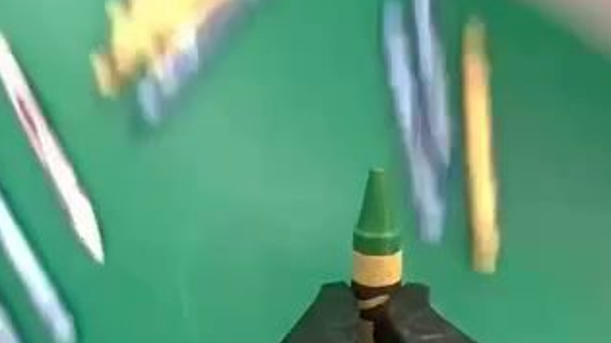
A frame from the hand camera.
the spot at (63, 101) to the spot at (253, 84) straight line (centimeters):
7.8
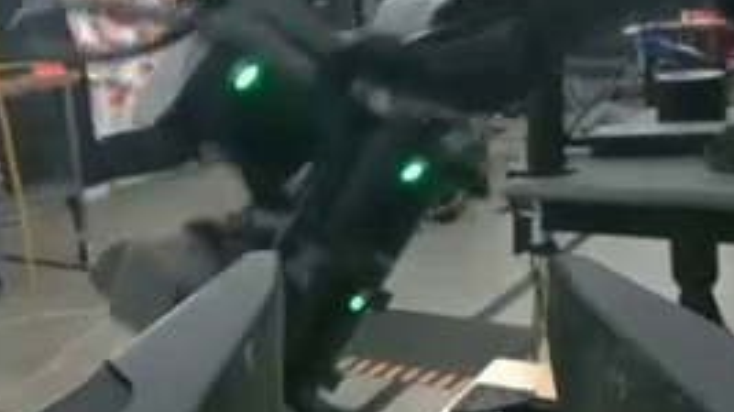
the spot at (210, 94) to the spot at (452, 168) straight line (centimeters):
11.1
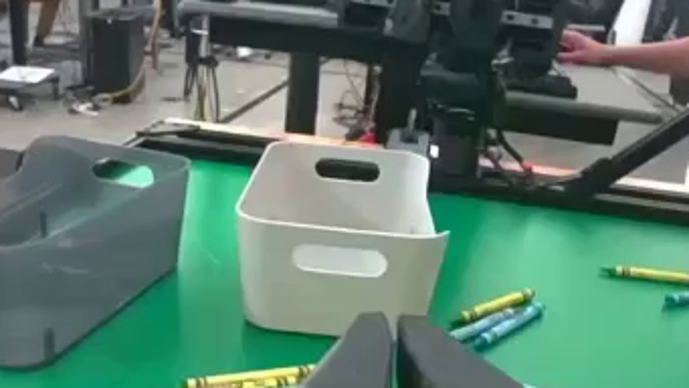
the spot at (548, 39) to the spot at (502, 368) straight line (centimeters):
28.3
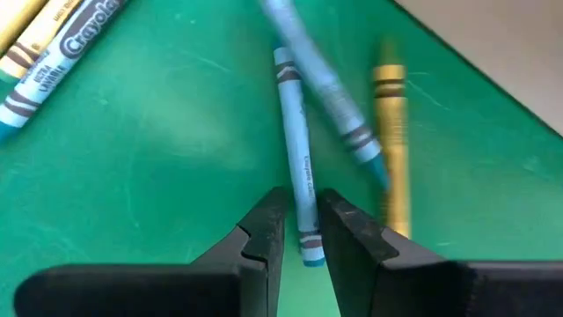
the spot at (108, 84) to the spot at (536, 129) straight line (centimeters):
16.4
